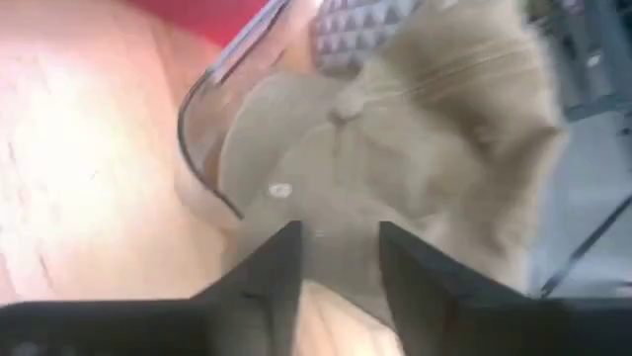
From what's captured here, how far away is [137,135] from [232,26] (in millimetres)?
106

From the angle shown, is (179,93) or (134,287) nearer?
(134,287)

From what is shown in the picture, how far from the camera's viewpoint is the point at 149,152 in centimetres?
22.0

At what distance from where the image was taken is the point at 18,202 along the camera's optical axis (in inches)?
7.08

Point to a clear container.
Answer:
(202, 148)

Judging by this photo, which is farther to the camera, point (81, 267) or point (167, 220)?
point (167, 220)

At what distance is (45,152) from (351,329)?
25.6 centimetres

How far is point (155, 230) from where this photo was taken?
0.698 feet

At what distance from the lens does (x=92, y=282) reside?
19.0cm

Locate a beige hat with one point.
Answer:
(415, 148)

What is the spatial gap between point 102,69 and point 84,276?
13.4 centimetres

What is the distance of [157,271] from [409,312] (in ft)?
0.596

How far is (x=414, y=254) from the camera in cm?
8.0

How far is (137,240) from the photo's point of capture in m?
0.206

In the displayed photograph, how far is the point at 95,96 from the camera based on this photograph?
0.209 meters

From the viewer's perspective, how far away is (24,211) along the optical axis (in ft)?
0.592

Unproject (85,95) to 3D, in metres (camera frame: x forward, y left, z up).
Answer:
(0.207, 0.149, 0.055)

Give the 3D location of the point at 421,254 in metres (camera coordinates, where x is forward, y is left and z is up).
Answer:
(0.080, -0.027, -0.019)

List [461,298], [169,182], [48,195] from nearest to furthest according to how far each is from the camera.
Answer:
1. [461,298]
2. [48,195]
3. [169,182]
